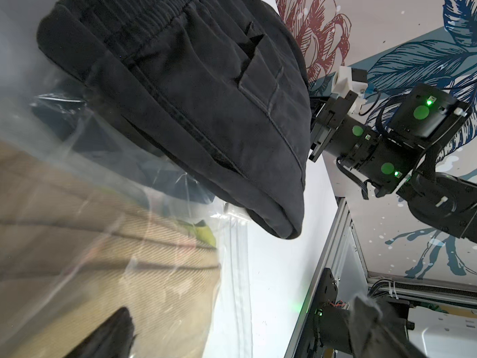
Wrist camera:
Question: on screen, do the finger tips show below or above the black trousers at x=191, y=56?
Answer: Below.

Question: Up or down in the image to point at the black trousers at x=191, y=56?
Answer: Up.

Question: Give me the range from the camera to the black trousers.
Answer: Approx. 147 mm.

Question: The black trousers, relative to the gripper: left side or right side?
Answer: Left.

